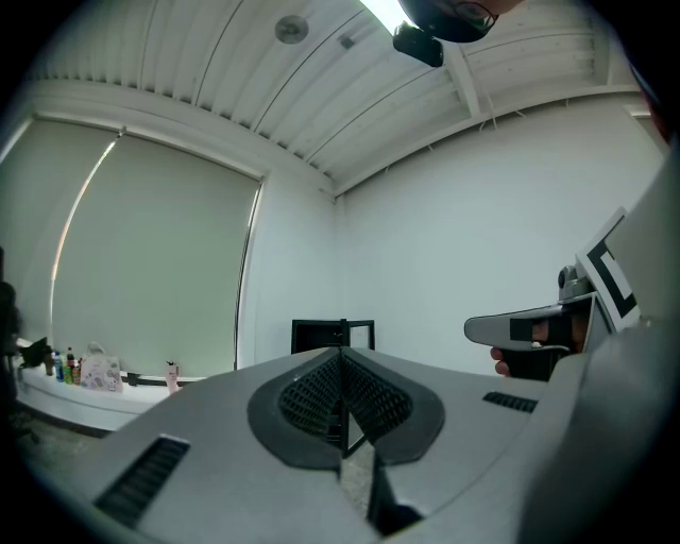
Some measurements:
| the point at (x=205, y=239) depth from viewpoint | 1.21 m |
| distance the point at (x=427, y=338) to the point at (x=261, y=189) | 2.26 m |
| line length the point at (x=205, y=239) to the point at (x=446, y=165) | 2.50 m |
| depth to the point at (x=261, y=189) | 1.61 m |
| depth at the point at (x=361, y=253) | 1.88 m |
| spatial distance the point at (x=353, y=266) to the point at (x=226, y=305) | 1.41 m |
